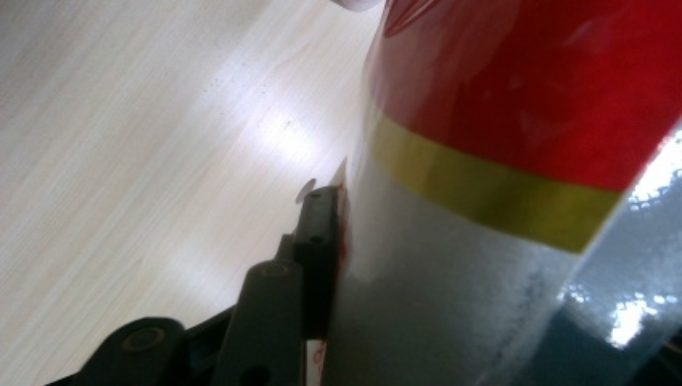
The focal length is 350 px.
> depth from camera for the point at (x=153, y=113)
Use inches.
8.1 in
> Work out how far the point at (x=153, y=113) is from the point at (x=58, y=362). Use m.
0.229 m
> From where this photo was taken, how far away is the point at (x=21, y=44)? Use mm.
134 mm
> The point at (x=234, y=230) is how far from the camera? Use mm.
402 mm
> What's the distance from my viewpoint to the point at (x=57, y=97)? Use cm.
15.6 cm
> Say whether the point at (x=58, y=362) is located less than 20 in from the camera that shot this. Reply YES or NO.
YES
